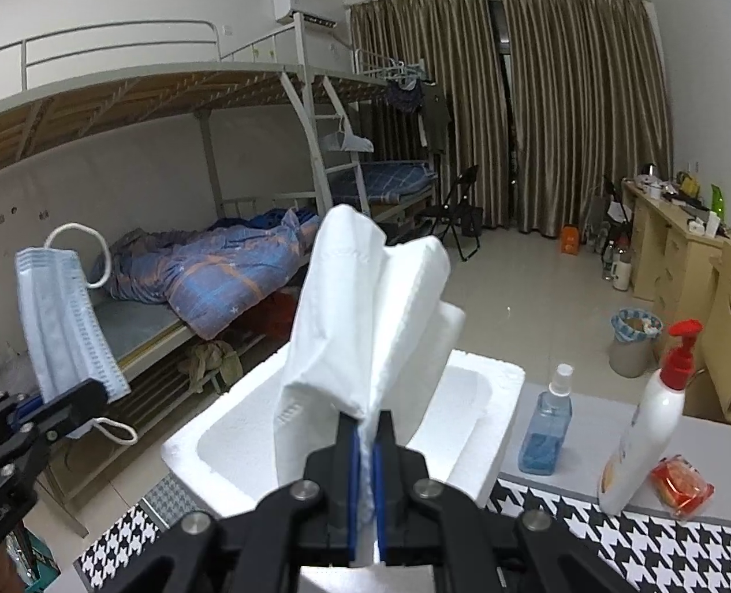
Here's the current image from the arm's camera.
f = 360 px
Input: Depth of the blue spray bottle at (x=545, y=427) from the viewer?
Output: Approx. 27.8 centimetres.
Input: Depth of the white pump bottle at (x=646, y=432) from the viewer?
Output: Approx. 19.6 centimetres.
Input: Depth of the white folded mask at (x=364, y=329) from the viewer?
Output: Approx. 11.3 centimetres.
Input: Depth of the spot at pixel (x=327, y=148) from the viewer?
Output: Approx. 195.1 centimetres.
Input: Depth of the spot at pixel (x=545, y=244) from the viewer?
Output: Approx. 309.3 centimetres.
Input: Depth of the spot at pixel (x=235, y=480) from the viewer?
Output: Approx. 20.4 centimetres.
